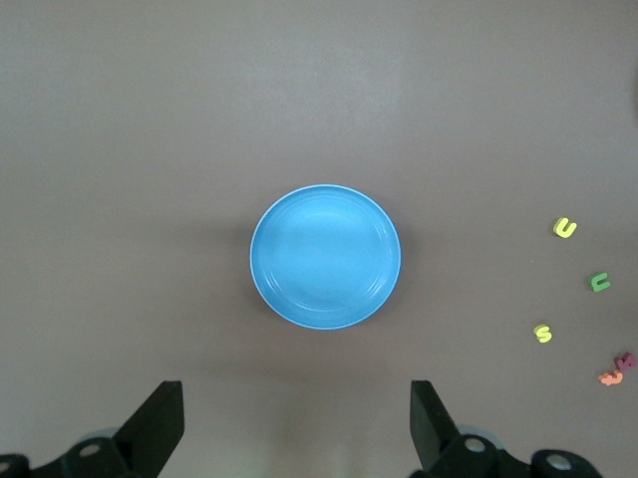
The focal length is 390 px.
Measured from the fingertips, the blue plate at (324, 248) is 36 cm away.
